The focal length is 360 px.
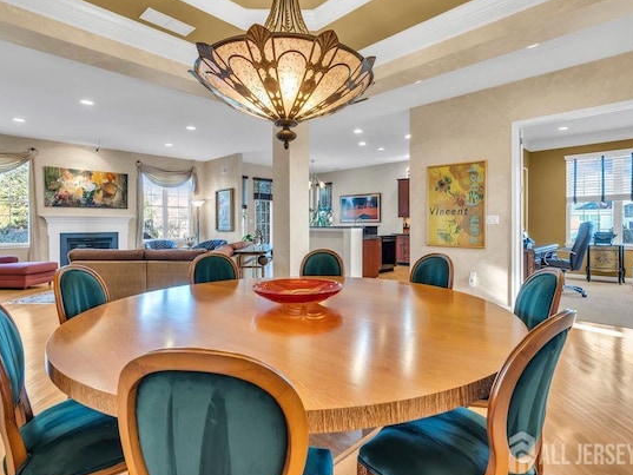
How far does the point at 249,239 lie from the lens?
7.03m

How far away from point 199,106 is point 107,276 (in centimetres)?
257

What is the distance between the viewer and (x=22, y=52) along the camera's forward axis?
3.39 meters

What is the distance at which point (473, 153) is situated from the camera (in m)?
4.35

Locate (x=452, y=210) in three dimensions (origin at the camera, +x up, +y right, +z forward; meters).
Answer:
(0.34, 1.71, 4.53)

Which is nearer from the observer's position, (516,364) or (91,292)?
(516,364)

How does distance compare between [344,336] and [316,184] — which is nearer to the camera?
[344,336]

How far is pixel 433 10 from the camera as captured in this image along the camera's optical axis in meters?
2.63

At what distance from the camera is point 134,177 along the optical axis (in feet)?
27.1

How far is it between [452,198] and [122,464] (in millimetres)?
4282

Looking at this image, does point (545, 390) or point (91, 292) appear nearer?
point (545, 390)

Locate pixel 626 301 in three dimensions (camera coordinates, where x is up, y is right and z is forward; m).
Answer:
(-0.87, 4.25, 4.93)

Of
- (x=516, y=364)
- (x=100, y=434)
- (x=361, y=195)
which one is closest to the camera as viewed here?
(x=516, y=364)

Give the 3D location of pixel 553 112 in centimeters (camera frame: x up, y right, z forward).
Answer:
(131, 249, 377)

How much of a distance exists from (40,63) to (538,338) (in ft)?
15.5

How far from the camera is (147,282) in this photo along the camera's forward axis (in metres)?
4.81

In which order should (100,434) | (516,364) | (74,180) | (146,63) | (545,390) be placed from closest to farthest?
(516,364), (545,390), (100,434), (146,63), (74,180)

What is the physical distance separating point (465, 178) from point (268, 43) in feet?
11.4

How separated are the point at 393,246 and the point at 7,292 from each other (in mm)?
7345

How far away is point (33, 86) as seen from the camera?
4.27 metres

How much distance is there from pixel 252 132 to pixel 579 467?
5.98m

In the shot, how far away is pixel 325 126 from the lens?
19.1 feet

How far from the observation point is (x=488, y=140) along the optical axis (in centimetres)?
423
